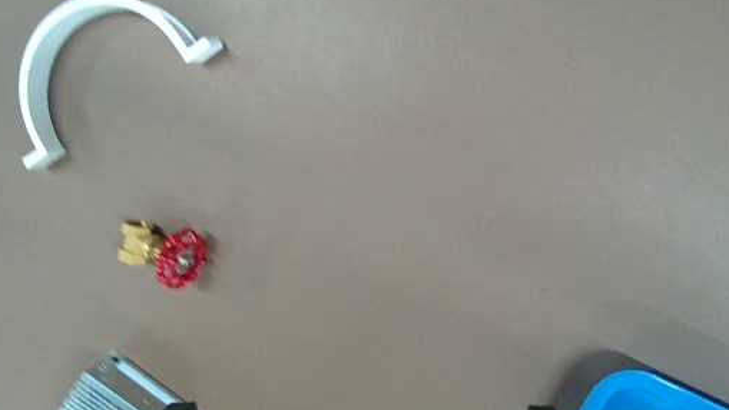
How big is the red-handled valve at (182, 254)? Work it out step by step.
Physical size ≈ 4.9 cm
Edge pixels: (165, 284), (196, 232)
Apparent size = √((196 - 165)² + (284 - 232)²) = 61 px
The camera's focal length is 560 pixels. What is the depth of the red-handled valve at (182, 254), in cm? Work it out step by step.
Depth = focal length · physical size / apparent size = 560 · 4.9 / 61 = 45.0 cm
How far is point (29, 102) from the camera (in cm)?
46.3
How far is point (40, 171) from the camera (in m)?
0.496
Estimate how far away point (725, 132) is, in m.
0.427
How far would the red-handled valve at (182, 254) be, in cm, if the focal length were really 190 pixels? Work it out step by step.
Depth = focal length · physical size / apparent size = 190 · 4.9 / 61 = 15.3 cm
